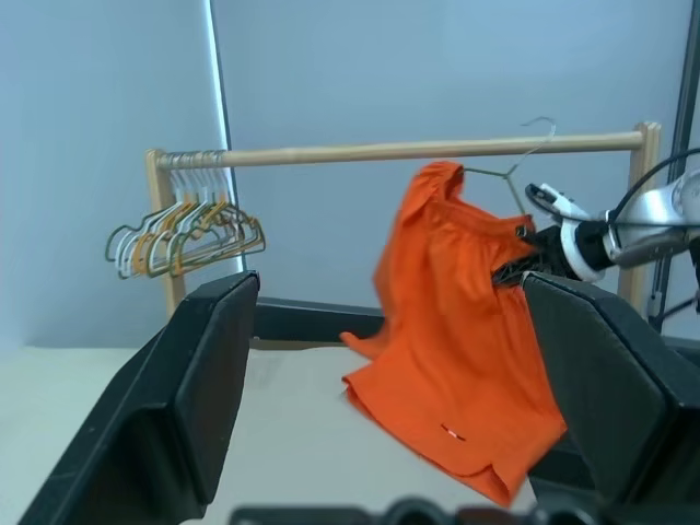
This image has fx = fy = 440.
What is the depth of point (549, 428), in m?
0.48
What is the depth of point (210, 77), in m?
1.37
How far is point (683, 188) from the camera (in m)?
0.37
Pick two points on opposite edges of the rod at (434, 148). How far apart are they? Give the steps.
True span ≈ 67.1 cm
Opposite edges: (158, 160), (643, 140)
Apparent span = sqrt((643 - 158)^2 + (160 - 140)^2) = 485 px
